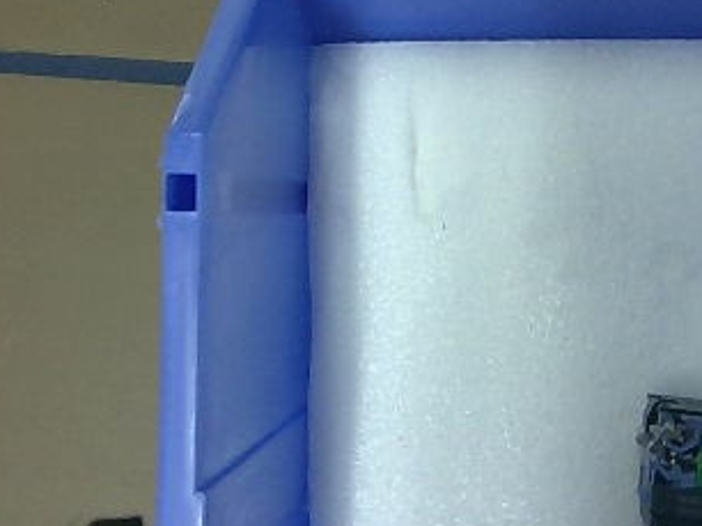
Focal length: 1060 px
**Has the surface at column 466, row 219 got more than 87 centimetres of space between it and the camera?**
No

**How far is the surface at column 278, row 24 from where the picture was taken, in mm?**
353 millimetres

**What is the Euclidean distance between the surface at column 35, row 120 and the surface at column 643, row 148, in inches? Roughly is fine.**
10 inches

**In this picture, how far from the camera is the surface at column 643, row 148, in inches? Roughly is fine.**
15 inches

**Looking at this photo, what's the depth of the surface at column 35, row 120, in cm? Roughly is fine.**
44 centimetres

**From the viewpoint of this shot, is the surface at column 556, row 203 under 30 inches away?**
Yes

